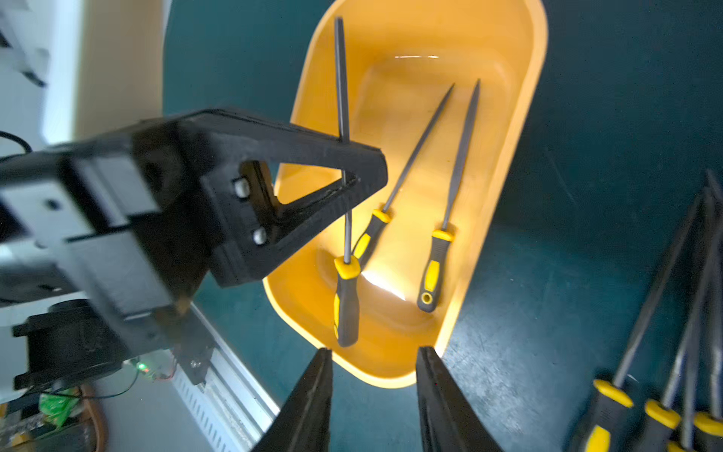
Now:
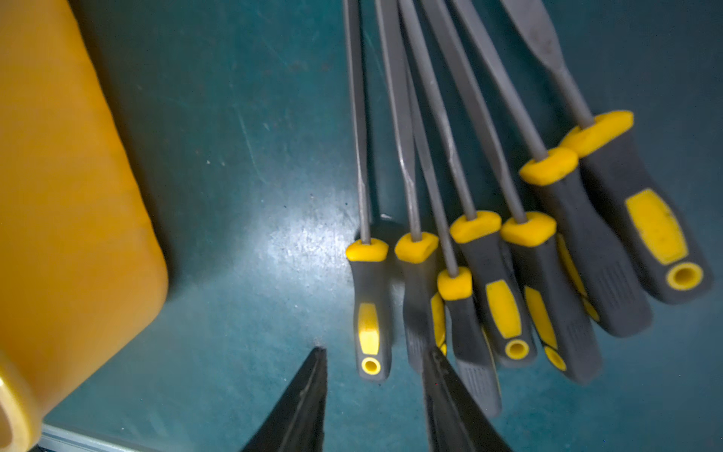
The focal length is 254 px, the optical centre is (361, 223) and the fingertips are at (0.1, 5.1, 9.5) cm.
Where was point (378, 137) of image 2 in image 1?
[650, 332]
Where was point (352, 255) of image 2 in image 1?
[603, 389]
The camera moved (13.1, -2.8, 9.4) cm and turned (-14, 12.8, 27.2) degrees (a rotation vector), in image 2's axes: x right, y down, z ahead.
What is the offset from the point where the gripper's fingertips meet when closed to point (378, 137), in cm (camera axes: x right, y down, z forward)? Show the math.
In image 1: (650, 332)
Lens distortion: small
With the camera's turn undone = (650, 332) rotated by (14, -12.8, -27.2) degrees = (545, 151)
Shift in x = 545 − 378 = 167 px
Pixels from centre = 545 − 361 = 184 px
Depth = (focal length × move right − pixels from centre × move ahead) ÷ shift = (254 × 13.1 − 184 × 9.4) ÷ 167 = (3327.4 − 1729.6) ÷ 167 = 1597.8 ÷ 167 = 9.6 cm
Right of the camera = (x − centre x) × depth ÷ focal length = (378 − 361) × 9.6 ÷ 254 = 0.6 cm
Down from the camera = (y − centre y) × depth ÷ focal length = (137 − 223) × 9.6 ÷ 254 = -3.3 cm
Offset = (right, down, depth) − fingertips = (0.6, -3.3, 9.6) − (0.1, 5.1, 9.5) = (0.5, -8.4, 0.1) cm
Between the fingers? no
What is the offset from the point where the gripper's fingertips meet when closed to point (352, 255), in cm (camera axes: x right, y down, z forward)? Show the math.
In image 1: (603, 389)
Lens distortion: small
With the camera's turn undone = (603, 389) rotated by (14, -12.8, -27.2) degrees = (527, 209)
Shift in x = 527 − 352 = 175 px
Pixels from centre = 527 − 361 = 166 px
Depth = (focal length × move right − pixels from centre × move ahead) ÷ shift = (254 × 13.1 − 166 × 9.4) ÷ 175 = (3327.4 − 1560.4) ÷ 175 = 1767 ÷ 175 = 10.1 cm
Right of the camera = (x − centre x) × depth ÷ focal length = (352 − 361) × 10.1 ÷ 254 = -0.4 cm
Down from the camera = (y − centre y) × depth ÷ focal length = (255 − 223) × 10.1 ÷ 254 = 1.3 cm
Offset = (right, down, depth) − fingertips = (-0.4, 1.3, 10.1) − (0.1, 5.1, 9.5) = (-0.5, -3.8, 0.6) cm
Between the fingers? no
